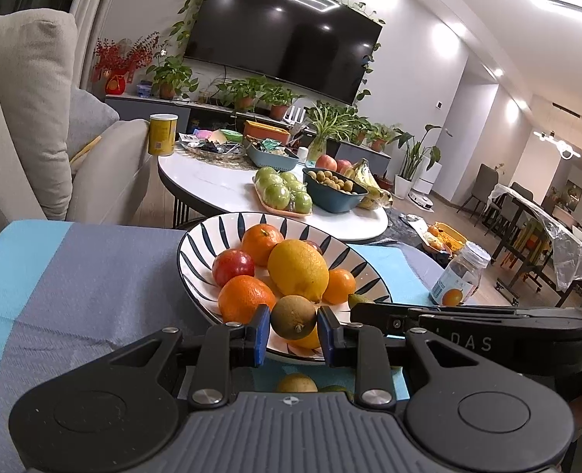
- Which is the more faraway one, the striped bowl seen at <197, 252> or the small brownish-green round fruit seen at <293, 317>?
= striped bowl
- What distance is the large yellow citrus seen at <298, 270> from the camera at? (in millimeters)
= 222
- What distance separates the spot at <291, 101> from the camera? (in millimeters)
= 2341
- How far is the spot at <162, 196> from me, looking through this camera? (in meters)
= 1.490
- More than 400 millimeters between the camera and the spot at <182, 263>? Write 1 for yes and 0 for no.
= 0
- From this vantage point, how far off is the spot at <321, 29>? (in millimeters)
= 2105
